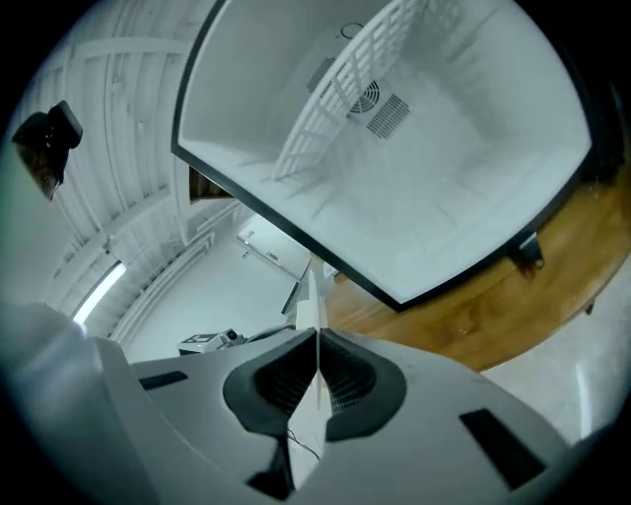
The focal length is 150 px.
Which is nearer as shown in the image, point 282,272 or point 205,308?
point 205,308

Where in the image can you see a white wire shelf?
[326,109]

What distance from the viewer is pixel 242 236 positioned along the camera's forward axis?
13.099 feet

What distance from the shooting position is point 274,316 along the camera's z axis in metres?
3.38

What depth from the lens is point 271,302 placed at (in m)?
3.52

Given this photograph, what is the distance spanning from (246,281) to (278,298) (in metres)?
0.90

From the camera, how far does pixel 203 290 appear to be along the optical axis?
284.9 cm

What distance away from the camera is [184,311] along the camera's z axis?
2433 millimetres

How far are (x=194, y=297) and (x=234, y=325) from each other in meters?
1.09

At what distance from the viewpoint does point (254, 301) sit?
10.922 ft

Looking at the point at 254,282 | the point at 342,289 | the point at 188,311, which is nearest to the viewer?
the point at 342,289

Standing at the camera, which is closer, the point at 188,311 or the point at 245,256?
the point at 188,311

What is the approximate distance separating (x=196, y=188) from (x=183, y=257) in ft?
4.87

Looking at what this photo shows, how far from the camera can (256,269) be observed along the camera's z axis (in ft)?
12.31

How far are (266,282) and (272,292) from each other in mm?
301

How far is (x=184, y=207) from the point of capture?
2.03 metres

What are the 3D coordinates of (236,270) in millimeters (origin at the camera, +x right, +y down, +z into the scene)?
(-2052, 399, 3459)

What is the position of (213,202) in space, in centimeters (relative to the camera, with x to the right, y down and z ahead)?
(-230.4, -115.3, 279.9)
